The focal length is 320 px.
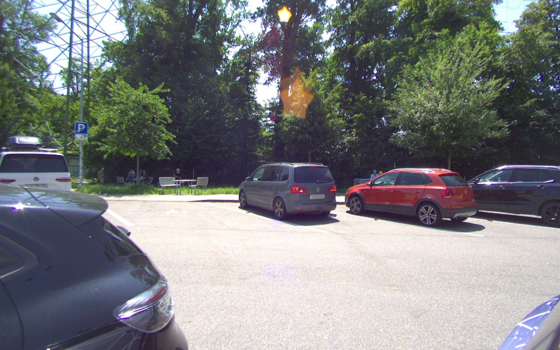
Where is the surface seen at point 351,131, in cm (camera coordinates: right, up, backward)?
(634, 378, -2840)

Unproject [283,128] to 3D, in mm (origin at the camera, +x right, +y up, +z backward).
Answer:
(202, 2564, -18094)

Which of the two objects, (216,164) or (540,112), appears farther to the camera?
(216,164)

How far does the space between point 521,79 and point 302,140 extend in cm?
1575

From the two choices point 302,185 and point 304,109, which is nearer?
point 302,185

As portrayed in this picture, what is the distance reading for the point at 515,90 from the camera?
2202 cm

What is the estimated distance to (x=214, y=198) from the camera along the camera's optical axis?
1345cm

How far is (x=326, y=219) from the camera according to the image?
915cm

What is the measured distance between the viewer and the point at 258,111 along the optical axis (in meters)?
25.9

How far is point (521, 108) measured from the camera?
1983 centimetres

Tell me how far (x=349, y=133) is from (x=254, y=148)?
8.56 m

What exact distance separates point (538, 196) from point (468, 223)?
2136 mm

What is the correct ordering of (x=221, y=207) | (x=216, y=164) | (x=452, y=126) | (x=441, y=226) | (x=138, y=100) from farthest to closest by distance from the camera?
1. (x=216, y=164)
2. (x=138, y=100)
3. (x=452, y=126)
4. (x=221, y=207)
5. (x=441, y=226)

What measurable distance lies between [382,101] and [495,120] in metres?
10.5

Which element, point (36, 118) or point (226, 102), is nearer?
point (226, 102)

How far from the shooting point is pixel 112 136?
17.1 meters

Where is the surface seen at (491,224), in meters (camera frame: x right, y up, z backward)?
(5.57, -1.25, -8.54)

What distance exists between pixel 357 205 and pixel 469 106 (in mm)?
9679

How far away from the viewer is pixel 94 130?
29.8 meters

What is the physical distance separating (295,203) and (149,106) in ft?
44.6

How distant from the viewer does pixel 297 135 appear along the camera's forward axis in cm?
1805

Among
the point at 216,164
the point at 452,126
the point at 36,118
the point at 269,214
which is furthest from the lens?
the point at 36,118

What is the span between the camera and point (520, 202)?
30.2 ft
